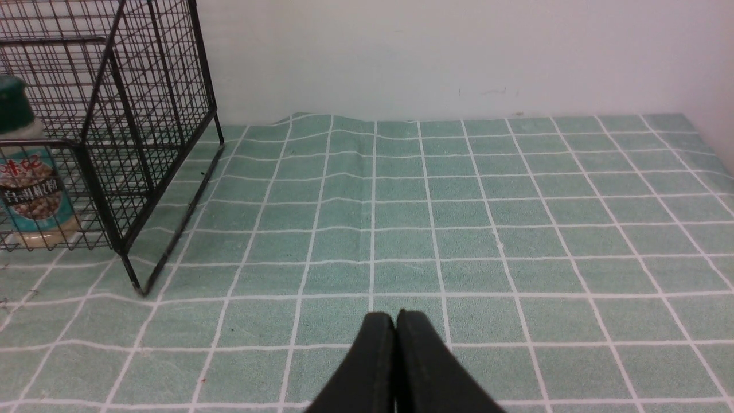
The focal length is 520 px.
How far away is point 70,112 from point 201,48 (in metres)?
0.207

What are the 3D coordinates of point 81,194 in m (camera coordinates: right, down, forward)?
(-0.257, -0.018, 0.453)

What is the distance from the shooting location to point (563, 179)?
0.479 meters

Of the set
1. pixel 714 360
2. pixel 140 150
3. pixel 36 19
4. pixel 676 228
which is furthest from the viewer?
pixel 36 19

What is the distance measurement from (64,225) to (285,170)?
196 mm

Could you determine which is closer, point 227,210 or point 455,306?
point 455,306

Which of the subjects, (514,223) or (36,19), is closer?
(514,223)

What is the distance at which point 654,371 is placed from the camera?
303 mm

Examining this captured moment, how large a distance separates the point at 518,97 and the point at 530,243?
23.5 centimetres

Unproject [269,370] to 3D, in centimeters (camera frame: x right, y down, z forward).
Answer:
(-6.5, 9.2, 31.1)

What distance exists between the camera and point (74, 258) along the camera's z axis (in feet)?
1.332

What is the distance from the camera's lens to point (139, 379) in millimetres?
309

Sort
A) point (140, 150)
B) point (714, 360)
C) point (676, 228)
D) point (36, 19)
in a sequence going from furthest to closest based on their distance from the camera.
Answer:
point (36, 19) → point (676, 228) → point (140, 150) → point (714, 360)

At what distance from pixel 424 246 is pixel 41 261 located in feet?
0.982

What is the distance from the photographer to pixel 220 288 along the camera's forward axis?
370 mm

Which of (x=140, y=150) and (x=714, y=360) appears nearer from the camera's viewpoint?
(x=714, y=360)

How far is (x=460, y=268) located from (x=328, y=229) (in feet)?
0.374

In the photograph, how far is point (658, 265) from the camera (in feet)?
1.241

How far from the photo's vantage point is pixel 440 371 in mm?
87

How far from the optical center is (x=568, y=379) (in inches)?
11.79

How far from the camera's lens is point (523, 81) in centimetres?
56.8

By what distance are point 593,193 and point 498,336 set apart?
19.9 centimetres

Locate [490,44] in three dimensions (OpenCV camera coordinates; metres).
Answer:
(0.116, -0.178, 0.543)
